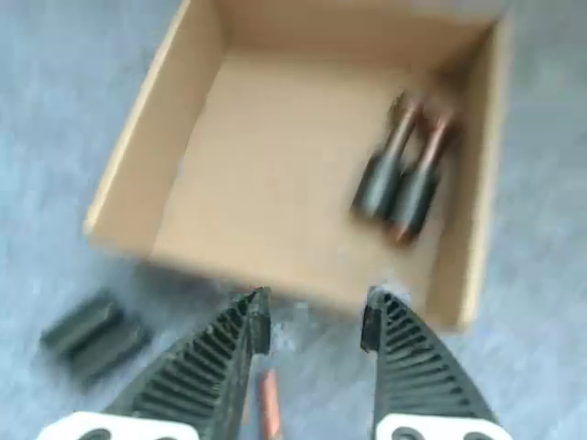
Find the depth of the cardboard box at (151,120). Answer in a sentence.
=> From the look of it, the cardboard box at (151,120) is 19.3 cm from the camera.
Of pixel (349,346) and pixel (459,80), which one is farther from the camera? Answer in a sentence.
=> Looking at pixel (459,80) and pixel (349,346), the one further back is pixel (459,80).
Estimate, in the real 3D scene, the distance from pixel (198,342) to the cardboard box at (151,120). Answer in a sentence.
=> Going straight from pixel (198,342) to the cardboard box at (151,120) covers 13.0 cm.
Measure pixel (114,181) to pixel (459,80), straight line. Tell me briefly.
=> Pixel (114,181) and pixel (459,80) are 18.3 cm apart.
Guess how far pixel (114,181) is from the lens. Answer in a sentence.
=> The estimated depth of pixel (114,181) from the camera is 17.4 cm.
Need the closer of pixel (198,342) and pixel (264,265) to the camera. Answer in a sentence.
=> Between pixel (198,342) and pixel (264,265), the one that comes first in depth is pixel (198,342).
Please tell me the depth of pixel (396,272) as seen from the camera. Tell me briefly.
=> From the lens, pixel (396,272) is about 20.1 cm away.
